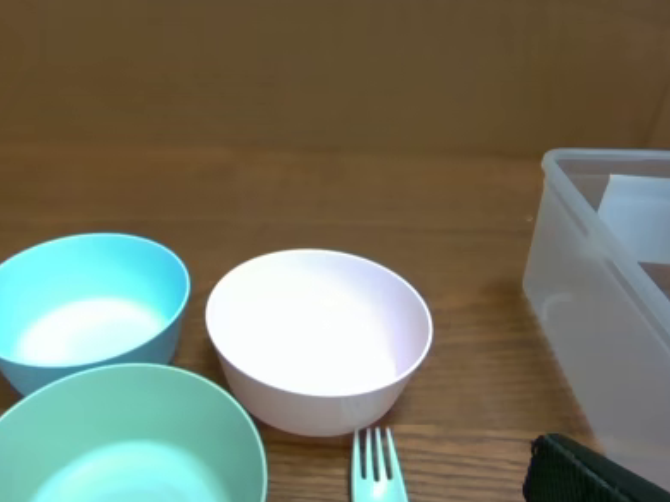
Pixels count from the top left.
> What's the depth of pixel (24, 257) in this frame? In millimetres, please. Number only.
314
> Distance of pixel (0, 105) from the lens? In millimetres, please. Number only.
546
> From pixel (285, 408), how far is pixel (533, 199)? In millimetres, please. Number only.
365
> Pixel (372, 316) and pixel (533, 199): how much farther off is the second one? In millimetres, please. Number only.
201
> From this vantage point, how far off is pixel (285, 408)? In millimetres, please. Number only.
259
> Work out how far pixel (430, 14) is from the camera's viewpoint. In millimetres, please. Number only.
535
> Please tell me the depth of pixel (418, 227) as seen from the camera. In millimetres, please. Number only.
479
